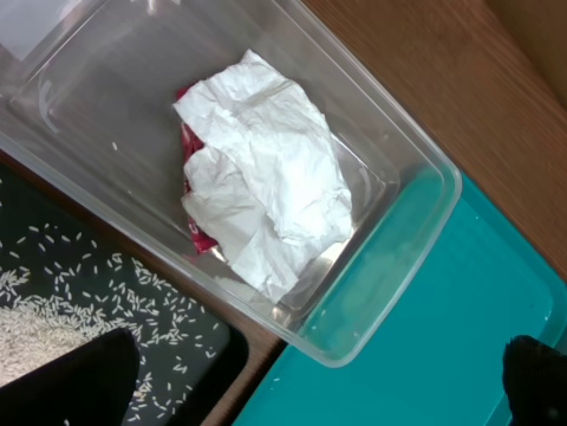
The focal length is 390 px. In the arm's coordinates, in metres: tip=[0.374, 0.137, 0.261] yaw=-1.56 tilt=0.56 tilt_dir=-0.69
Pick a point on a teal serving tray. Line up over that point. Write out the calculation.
Teal serving tray: at (484, 296)
Where the gripper would land: (217, 247)
Gap right in the image: about 0.314 m
Gap up in the image: about -0.077 m
Image right, in the arm's axes = (cos(yaw), sin(yaw)) = (cos(-1.56), sin(-1.56)) = (0.011, -1.000)
Image up, in the arm's axes = (-sin(yaw), cos(yaw)) = (1.000, 0.011)
Move = gap right * image right + gap up * image up = 0.314 * (0.011, -1.000) + (-0.077) * (1.000, 0.011) = (-0.074, -0.315) m
New position = tip + move = (0.374, 0.137) + (-0.074, -0.315) = (0.300, -0.178) m
Distance to move = sqrt((-0.074)^2 + (-0.315)^2) = 0.324 m
Lined up before the move (within 0.02 m)? 0.324 >= 0.02, so no
